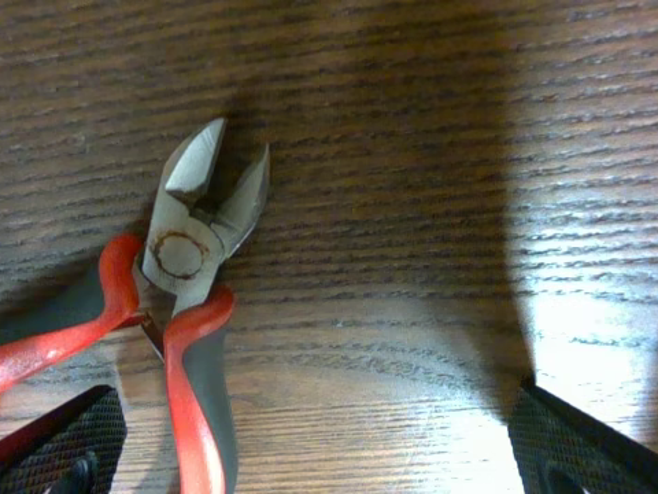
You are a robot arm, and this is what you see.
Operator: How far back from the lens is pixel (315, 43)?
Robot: About 6.6 cm
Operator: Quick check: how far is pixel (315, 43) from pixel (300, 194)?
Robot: About 2.4 cm
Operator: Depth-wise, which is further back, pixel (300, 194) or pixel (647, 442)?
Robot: Pixel (647, 442)
